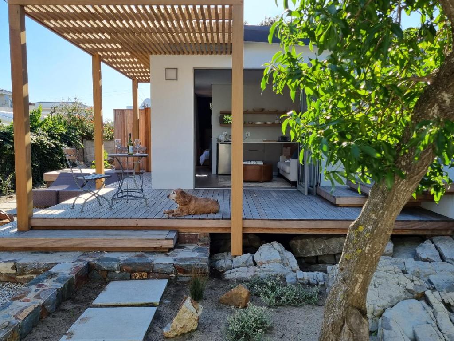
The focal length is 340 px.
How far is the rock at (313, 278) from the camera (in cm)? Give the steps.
Endpoints: (296, 277), (327, 279)
Physical size ≈ 31.5 cm
Size in the image = sqrt((327 - 296)^2 + (279 - 277)^2) = 31 px
Distance from the camera = focal length * physical size / size in the image = 340 * 31.5 / 31 = 345.5 cm
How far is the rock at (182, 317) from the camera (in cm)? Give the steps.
Endpoints: (192, 299), (166, 337)
Physical size ≈ 34.5 cm
Size in the image = sqrt((192 - 166)^2 + (337 - 299)^2) = 46 px
Distance from the camera = focal length * physical size / size in the image = 340 * 34.5 / 46 = 255.0 cm
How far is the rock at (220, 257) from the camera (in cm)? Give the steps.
Endpoints: (210, 259), (233, 257)
Physical size ≈ 27.6 cm
Size in the image = sqrt((233 - 210)^2 + (259 - 257)^2) = 23 px
Distance from the camera = focal length * physical size / size in the image = 340 * 27.6 / 23 = 408.0 cm
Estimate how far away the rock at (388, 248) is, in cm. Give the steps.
Endpoints: (391, 239), (383, 256)
Physical size ≈ 21.2 cm
Size in the image = sqrt((391 - 383)^2 + (256 - 239)^2) = 19 px
Distance from the camera = focal length * physical size / size in the image = 340 * 21.2 / 19 = 379.4 cm
